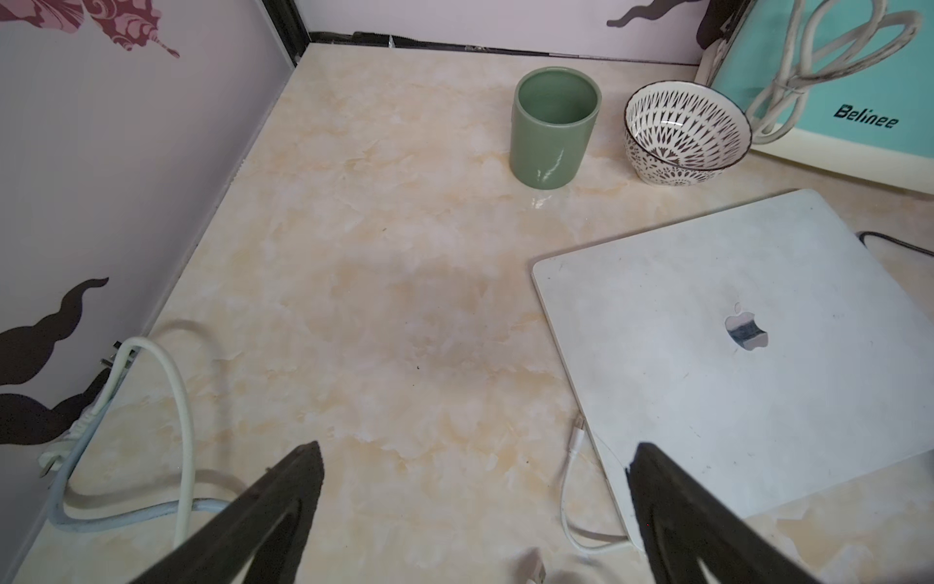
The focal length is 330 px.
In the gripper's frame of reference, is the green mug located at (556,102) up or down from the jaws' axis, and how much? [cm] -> up: 9.1 centimeters
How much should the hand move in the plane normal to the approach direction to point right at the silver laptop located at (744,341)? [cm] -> right: 22.3 centimeters; down: 7.2 centimeters
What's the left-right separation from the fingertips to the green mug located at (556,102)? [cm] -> right: 9.0 centimeters
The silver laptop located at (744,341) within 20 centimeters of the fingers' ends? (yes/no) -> no
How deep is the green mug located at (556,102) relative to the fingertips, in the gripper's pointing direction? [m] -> 0.317 meters
